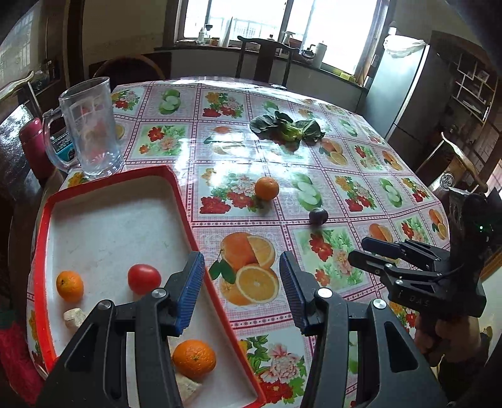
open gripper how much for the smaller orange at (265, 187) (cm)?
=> 3.4 centimetres.
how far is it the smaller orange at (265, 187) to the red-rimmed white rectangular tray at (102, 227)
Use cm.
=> 22.6 centimetres.
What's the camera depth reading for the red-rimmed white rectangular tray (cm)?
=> 19.9 centimetres.
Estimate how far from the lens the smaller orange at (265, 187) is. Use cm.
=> 26.2 centimetres.
